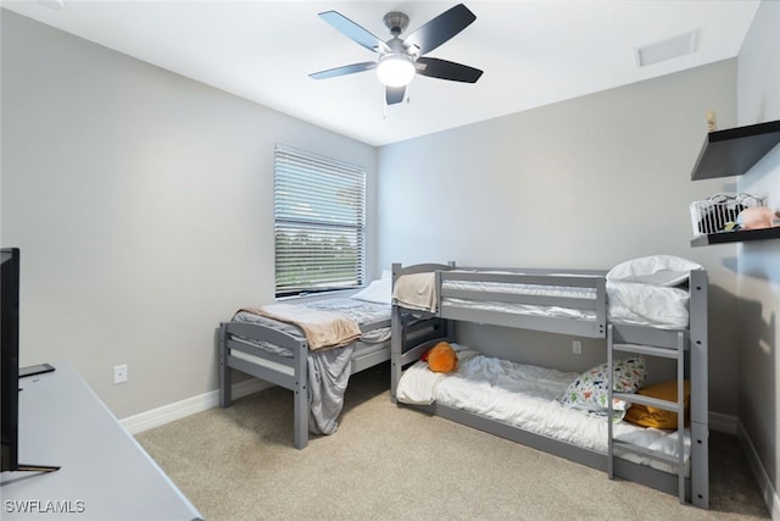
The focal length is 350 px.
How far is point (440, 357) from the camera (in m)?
2.852
